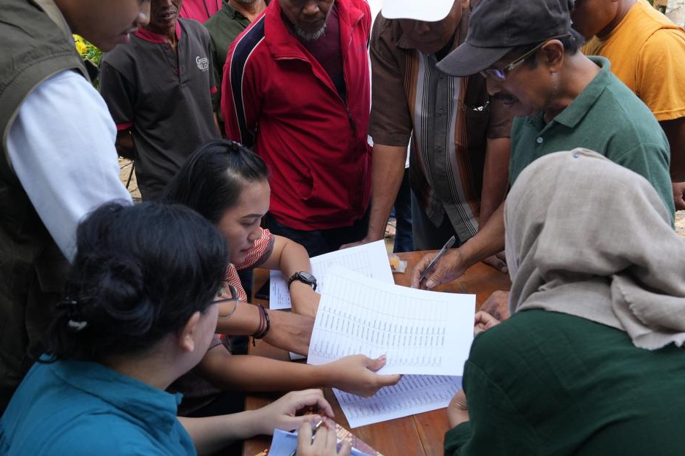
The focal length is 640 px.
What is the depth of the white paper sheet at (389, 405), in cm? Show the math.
Edge pixels: (341, 409), (461, 384)
Actual span ≈ 29.6 cm
Span in pixels = √((461 − 341)² + (409 − 384)²) = 123 px
Distance from the camera = focal length × actual span ÷ span in pixels = 640 × 29.6 ÷ 123 = 154.0 cm
